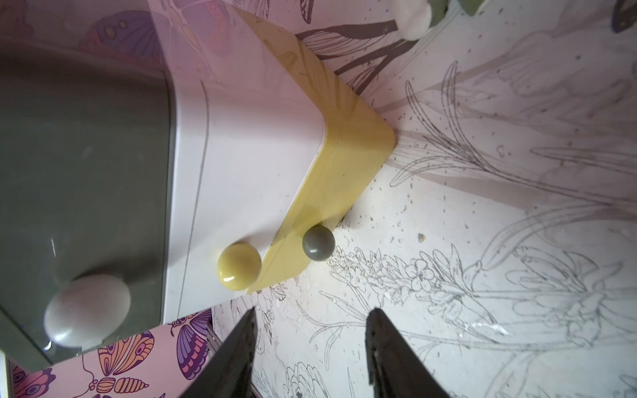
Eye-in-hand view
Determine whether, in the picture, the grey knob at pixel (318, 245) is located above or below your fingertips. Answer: The grey knob at pixel (318, 245) appears above the fingertips in the picture.
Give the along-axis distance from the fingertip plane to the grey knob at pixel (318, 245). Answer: It's 8.4 centimeters.
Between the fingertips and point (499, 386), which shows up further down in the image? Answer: In the image, point (499, 386) appears further down.
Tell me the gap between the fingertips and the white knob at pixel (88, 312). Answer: roughly 9.8 centimeters
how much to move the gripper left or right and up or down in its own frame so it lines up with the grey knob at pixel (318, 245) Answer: Go 0.3 centimeters to the right and 2.8 centimeters down.
